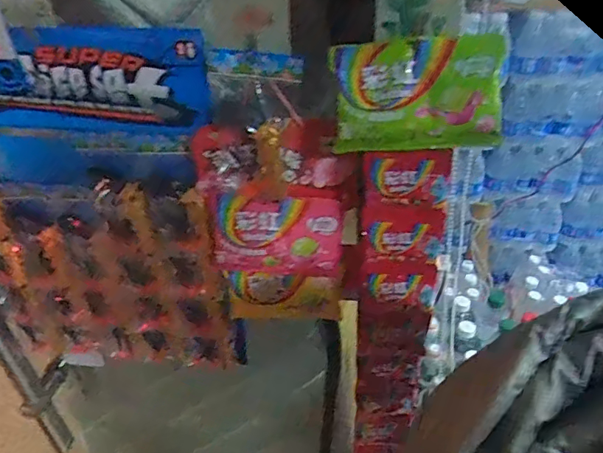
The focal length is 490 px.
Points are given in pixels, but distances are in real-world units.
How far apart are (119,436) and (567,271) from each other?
135.4cm

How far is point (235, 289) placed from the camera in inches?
26.99

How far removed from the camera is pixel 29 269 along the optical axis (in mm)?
706

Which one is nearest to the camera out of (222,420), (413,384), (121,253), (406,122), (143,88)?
(406,122)

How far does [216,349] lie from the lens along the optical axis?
77.6cm

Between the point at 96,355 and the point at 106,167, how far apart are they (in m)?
0.399

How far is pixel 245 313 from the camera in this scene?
2.331 ft

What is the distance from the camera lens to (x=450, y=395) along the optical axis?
420 millimetres

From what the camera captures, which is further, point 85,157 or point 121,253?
point 121,253

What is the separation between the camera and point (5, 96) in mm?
576

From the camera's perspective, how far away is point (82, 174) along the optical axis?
61.5cm

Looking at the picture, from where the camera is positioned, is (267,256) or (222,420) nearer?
(267,256)

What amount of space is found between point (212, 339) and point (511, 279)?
111.8 centimetres

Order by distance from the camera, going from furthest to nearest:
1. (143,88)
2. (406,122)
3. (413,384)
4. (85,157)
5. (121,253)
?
(413,384), (121,253), (85,157), (143,88), (406,122)

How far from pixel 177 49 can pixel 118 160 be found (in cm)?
16.0

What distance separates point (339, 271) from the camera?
63.9 centimetres

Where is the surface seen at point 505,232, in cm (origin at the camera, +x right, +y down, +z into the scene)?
(61.6, 1.9, 149.3)

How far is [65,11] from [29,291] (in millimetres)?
407

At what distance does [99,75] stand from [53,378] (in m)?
0.627

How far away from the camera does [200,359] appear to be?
0.804 metres

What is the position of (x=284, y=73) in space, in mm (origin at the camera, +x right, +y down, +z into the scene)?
(-17, -158, 509)

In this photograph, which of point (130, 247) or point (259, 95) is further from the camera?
point (130, 247)

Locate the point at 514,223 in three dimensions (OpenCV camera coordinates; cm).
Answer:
(63.5, -1.0, 147.1)
